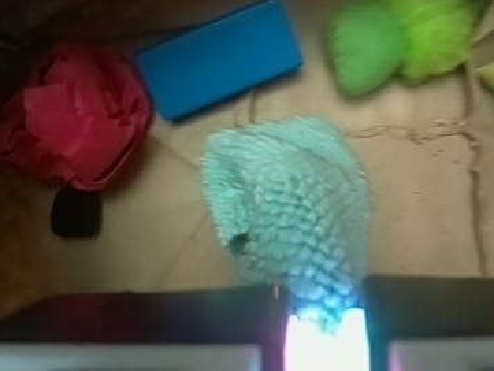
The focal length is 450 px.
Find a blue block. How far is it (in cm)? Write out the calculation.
Location: (247, 48)
Opposite edges: (148, 89), (291, 29)
Apparent size = sqrt((291 - 148)^2 + (89 - 29)^2) = 155 px
Actual size ≈ 6.3 cm
Depth = focal length * actual size / apparent size = 450 * 6.3 / 155 = 18.3 cm
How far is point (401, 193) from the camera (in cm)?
21.3
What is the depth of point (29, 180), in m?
0.185
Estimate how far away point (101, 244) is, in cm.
19.7
